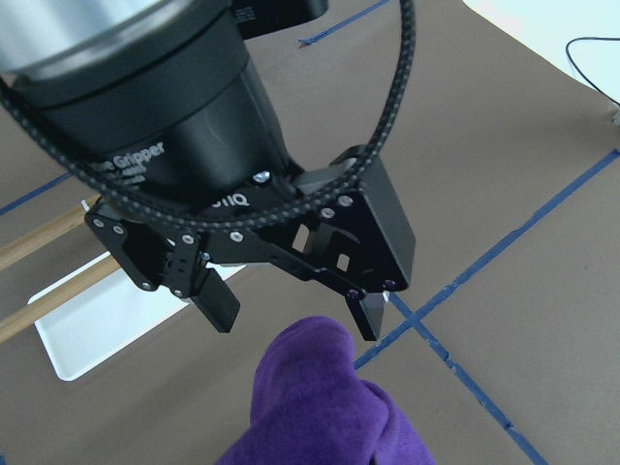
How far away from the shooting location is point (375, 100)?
0.606 metres

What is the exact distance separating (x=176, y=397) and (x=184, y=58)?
387mm

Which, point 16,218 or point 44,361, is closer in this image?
point 44,361

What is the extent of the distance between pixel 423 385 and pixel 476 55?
0.467 meters

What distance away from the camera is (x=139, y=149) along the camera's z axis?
0.143m

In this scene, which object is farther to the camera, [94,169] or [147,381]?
[147,381]

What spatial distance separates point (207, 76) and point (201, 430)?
0.379 meters

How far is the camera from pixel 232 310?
0.809 ft

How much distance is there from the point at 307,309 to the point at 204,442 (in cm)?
16.0

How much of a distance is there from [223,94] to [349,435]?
13.7 cm

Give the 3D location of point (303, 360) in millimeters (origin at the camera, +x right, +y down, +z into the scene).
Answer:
(-3, 61, 208)

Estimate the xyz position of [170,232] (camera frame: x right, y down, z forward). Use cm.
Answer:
(-5.8, 0.1, 18.7)

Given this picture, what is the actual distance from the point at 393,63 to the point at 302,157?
0.206 m

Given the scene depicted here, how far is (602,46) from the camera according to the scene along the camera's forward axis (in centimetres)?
64.8

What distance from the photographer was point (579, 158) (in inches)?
21.69

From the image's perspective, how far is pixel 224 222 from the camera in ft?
0.523

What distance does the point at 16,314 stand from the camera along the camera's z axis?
0.397 metres

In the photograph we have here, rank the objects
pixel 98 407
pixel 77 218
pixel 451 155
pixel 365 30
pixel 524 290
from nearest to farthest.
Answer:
pixel 77 218 → pixel 98 407 → pixel 524 290 → pixel 451 155 → pixel 365 30

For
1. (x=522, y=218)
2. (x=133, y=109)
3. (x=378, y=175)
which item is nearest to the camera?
(x=133, y=109)

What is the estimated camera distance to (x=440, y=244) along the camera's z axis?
19.85 inches

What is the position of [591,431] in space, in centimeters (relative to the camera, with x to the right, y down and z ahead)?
(26.0, 18.6, 41.1)

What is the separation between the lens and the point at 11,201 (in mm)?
556

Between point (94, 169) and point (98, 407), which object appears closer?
point (94, 169)
